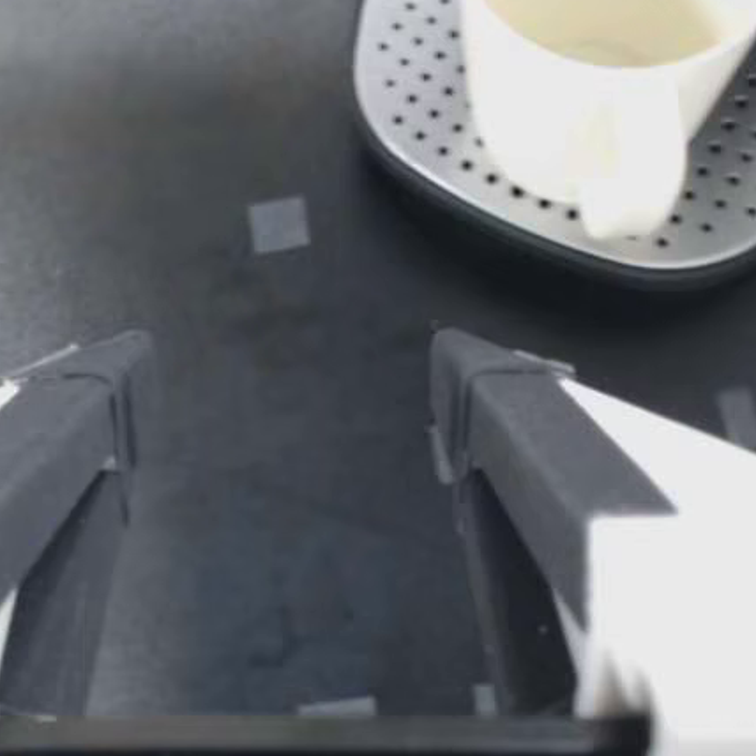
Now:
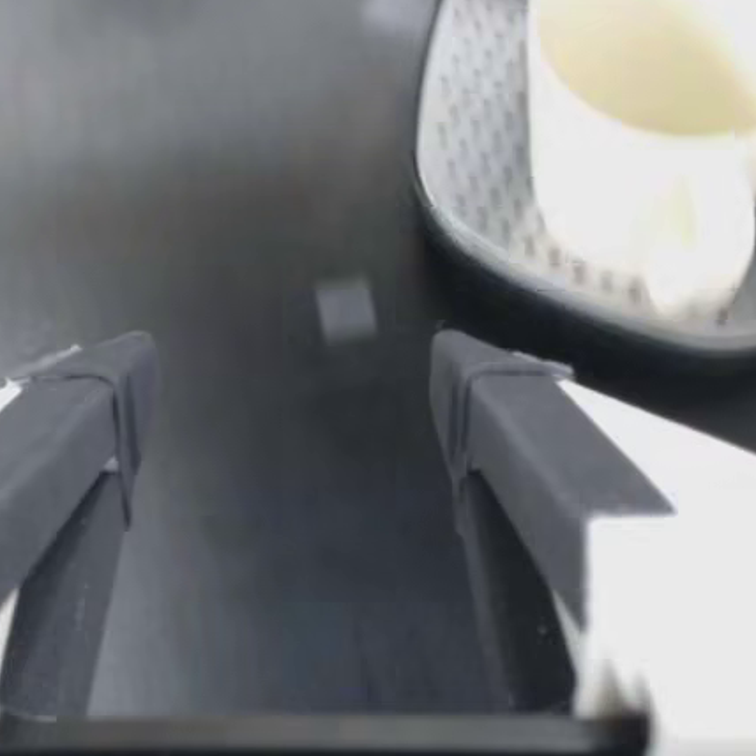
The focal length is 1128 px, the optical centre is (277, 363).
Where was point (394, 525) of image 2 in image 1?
[321, 452]
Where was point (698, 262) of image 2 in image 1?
[629, 192]
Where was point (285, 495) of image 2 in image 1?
[212, 419]
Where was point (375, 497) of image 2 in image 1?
[303, 423]
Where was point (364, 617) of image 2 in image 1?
[287, 544]
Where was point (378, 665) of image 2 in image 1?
[299, 592]
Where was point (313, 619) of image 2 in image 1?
[236, 545]
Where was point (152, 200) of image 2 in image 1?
[87, 109]
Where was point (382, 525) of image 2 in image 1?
[309, 452]
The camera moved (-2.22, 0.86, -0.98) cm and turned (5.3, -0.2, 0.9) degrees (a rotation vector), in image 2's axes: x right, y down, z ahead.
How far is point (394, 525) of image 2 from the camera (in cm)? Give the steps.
In image 1: (321, 452)
Lens distortion: small
With the camera's turn undone = (321, 452) rotated by (-5.3, 0.2, -0.9) degrees = (328, 557)
Disparity in x = 328 - 394 = -66 px
Pixels from centre = 328 - 277 = 51 px
Depth = (focal length * move right - pixels from centre * move ahead) / disparity = (1128 * (-2.22) - 51 * (-0.98)) / (-66) = (-2504.16 - (-49.98)) / (-66) = -2454.18 / (-66) = 37.2 cm
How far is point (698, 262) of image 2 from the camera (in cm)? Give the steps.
In image 1: (629, 192)
Lens distortion: small
With the camera's turn undone = (629, 192) rotated by (-5.3, 0.2, -0.9) degrees = (628, 292)
Disparity in x = 628 - 698 = -70 px
Pixels from centre = 628 - 277 = 351 px
Depth = (focal length * move right - pixels from centre * move ahead) / disparity = (1128 * (-2.22) - 351 * (-0.98)) / (-70) = (-2504.16 - (-343.98)) / (-70) = -2160.18 / (-70) = 30.9 cm
